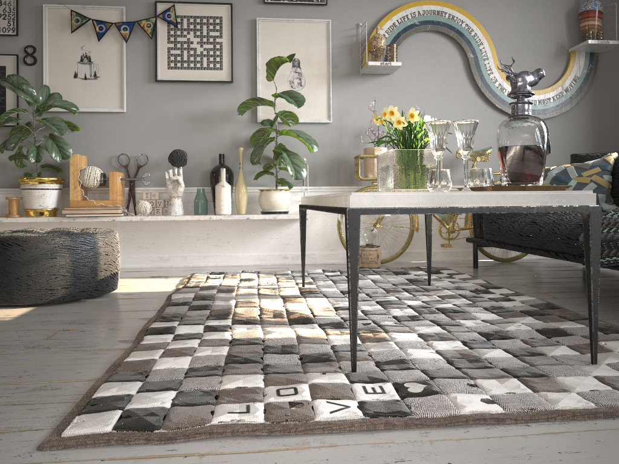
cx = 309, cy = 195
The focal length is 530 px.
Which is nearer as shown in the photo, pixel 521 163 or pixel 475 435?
pixel 475 435

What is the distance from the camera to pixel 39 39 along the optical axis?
3955mm

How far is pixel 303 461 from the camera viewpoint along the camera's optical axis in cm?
100

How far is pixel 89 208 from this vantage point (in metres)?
3.70

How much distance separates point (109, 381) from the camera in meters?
1.39

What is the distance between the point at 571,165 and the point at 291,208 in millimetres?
1965

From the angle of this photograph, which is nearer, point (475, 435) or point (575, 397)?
point (475, 435)

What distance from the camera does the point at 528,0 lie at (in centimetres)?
437

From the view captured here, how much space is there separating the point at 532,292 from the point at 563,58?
2.47 metres

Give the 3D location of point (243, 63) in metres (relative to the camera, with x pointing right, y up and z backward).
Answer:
(-0.51, 1.01, -4.11)

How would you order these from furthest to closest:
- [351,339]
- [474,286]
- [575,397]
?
1. [474,286]
2. [351,339]
3. [575,397]

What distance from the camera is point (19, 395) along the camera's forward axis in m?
1.36

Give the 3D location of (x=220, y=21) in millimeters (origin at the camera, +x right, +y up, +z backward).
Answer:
(-675, 1327, -4077)

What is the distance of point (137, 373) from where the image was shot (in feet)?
4.78

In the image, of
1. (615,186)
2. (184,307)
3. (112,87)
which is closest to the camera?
(184,307)

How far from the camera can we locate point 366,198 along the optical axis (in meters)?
1.45

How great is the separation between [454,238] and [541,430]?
3.05 m

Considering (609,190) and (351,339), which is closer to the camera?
(351,339)

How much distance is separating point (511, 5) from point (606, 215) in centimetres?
258

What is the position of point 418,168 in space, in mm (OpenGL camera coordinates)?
(423, 106, -2074)

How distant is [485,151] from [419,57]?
92cm

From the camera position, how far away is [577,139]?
4402mm

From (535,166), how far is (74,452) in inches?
55.0
